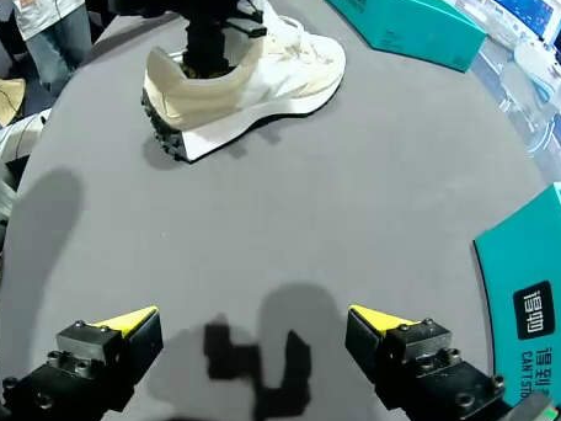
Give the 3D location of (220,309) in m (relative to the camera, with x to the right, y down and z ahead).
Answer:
(-0.050, 0.085, 0.208)

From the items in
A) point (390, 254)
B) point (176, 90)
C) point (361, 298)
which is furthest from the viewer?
point (390, 254)

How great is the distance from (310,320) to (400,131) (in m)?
0.28

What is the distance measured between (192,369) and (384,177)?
0.28 m

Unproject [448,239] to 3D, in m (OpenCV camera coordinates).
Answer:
(0.199, 0.032, 0.260)

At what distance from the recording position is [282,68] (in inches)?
10.02

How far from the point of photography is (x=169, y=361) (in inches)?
7.12

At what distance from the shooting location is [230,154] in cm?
28.1

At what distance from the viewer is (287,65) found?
0.26m

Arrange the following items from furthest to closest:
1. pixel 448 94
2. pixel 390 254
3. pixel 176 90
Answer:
pixel 448 94
pixel 390 254
pixel 176 90

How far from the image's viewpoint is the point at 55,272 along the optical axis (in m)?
0.20

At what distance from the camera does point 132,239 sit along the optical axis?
22.6 centimetres

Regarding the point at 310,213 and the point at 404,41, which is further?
the point at 404,41

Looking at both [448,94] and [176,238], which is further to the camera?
[448,94]

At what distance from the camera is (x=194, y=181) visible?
261 millimetres

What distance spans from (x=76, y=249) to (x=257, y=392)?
0.23 meters

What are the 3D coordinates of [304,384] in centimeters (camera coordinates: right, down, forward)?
(2.4, 14.6, 18.5)

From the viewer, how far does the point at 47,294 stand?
184 mm

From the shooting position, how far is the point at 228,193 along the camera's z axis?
0.26m

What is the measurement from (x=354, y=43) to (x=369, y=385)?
562mm

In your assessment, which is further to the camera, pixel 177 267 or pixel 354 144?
pixel 354 144

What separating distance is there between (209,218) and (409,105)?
0.35 m

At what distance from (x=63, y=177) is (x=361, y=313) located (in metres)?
0.35
